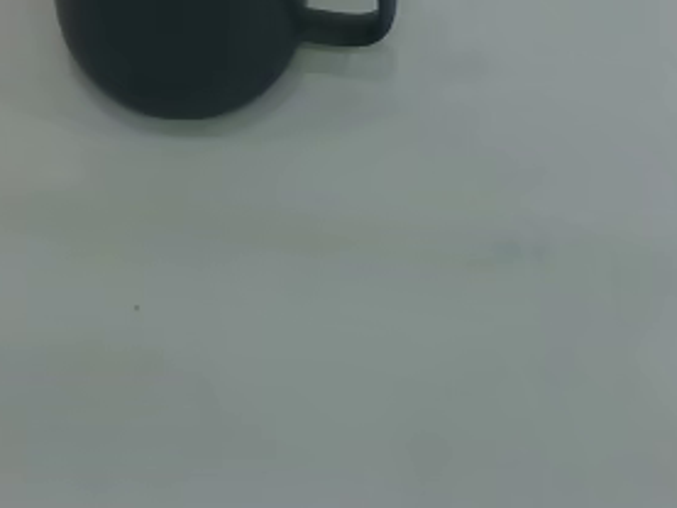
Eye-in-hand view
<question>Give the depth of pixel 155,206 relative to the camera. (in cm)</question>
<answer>Approximately 54.5 cm.</answer>
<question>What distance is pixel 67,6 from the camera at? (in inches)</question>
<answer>Approximately 21.4 in.</answer>
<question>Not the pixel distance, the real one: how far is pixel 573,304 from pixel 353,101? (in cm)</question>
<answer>Approximately 11.7 cm.</answer>
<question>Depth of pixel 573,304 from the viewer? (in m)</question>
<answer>Approximately 0.529 m.</answer>
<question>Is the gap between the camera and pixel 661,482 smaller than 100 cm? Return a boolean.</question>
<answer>True</answer>
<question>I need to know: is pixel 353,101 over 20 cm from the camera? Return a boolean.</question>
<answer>True</answer>
